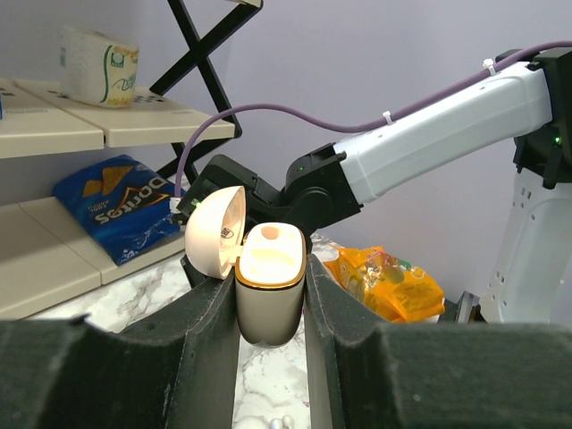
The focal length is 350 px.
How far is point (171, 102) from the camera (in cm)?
65.3
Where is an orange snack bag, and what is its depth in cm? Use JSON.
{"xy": [398, 290], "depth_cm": 58.0}
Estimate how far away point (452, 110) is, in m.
0.293
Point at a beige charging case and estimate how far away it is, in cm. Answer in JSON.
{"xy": [269, 263], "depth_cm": 11.0}
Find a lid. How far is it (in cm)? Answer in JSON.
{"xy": [215, 225], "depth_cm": 10.3}
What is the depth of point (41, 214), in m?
0.580
